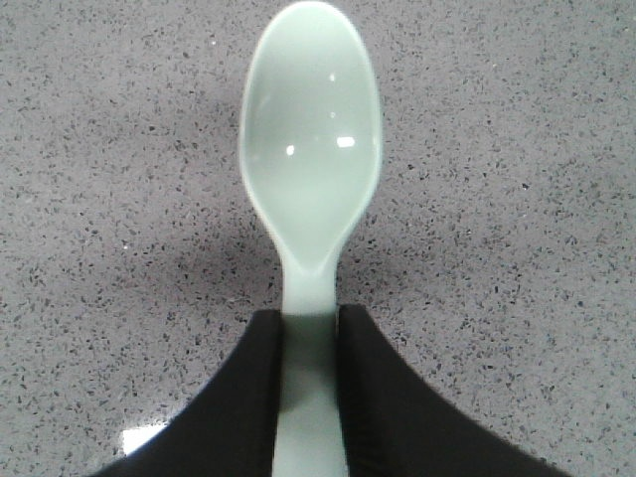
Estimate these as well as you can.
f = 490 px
Quick one: depth of the spot at pixel (222, 49)? I need it in centimeters. Reply in plain English. The depth of the spot at pixel (222, 49) is 28.6 cm.
Quick one: depth of the spot at pixel (592, 244)? I need it in centimeters. Reply in plain English. The depth of the spot at pixel (592, 244) is 27.9 cm.
Quick one: depth of the spot at pixel (227, 413)? I need it in centimeters. Reply in plain English. The depth of the spot at pixel (227, 413) is 7.4 cm.
Quick one: depth of the spot at pixel (600, 56)? I need it in centimeters. Reply in plain English. The depth of the spot at pixel (600, 56) is 29.9 cm.
Quick one: depth of the spot at pixel (559, 286)? I need it in centimeters. Reply in plain English. The depth of the spot at pixel (559, 286) is 27.3 cm.
Quick one: depth of the spot at pixel (198, 256)? I need it in centimeters. Reply in plain English. The depth of the spot at pixel (198, 256) is 26.3 cm.
Checking: how far is the spot at pixel (435, 117) from my camera right now? I need it in centimeters. Reply in plain English. As far as I can tell, the spot at pixel (435, 117) is 28.7 cm from the camera.
